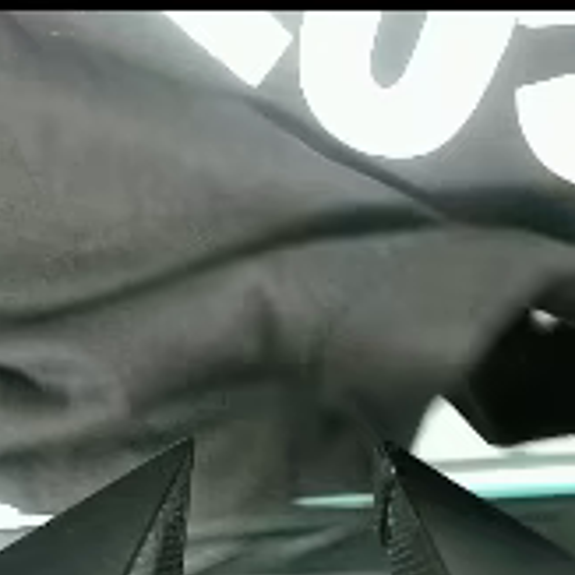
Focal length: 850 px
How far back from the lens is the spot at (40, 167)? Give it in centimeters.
22.1
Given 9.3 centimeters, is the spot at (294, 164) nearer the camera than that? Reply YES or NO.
NO
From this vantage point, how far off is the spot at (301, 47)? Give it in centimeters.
21.2
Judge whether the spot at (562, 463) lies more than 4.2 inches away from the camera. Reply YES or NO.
YES
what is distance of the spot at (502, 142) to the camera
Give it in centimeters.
21.6
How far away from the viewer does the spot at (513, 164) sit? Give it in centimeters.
21.7
